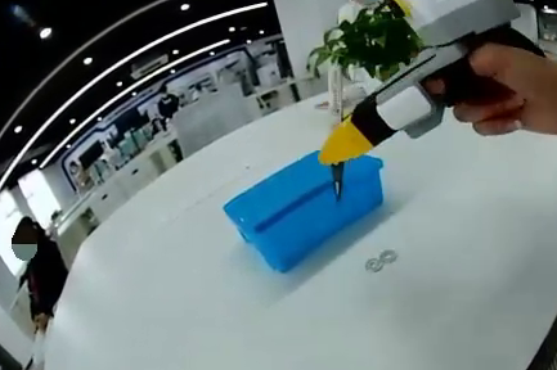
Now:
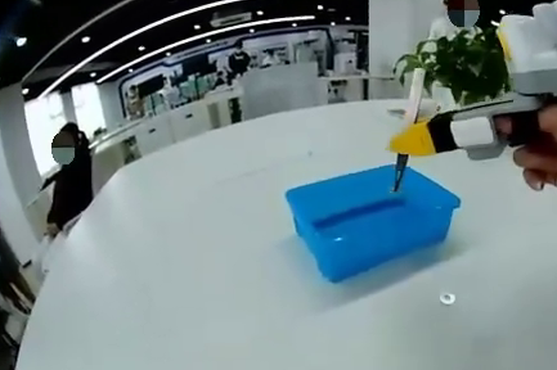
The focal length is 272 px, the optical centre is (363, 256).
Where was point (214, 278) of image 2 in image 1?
[182, 303]
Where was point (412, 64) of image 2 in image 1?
[322, 56]
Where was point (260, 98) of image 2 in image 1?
[197, 133]
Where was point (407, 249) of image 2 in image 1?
[345, 222]
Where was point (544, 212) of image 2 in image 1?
[480, 151]
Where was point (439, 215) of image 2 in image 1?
[369, 182]
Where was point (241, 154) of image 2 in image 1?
[186, 189]
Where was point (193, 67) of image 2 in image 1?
[126, 124]
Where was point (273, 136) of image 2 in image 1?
[212, 164]
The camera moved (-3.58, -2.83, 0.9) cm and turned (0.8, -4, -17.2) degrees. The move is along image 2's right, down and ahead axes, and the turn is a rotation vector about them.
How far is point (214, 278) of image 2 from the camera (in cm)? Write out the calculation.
Match in image 1: (182, 303)
Lens distortion: too large to triangulate
Estimated depth ≈ 27.7 cm
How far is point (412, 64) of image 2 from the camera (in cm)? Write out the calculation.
Match in image 1: (322, 56)
Lens distortion: too large to triangulate
Estimated depth ≈ 59.9 cm
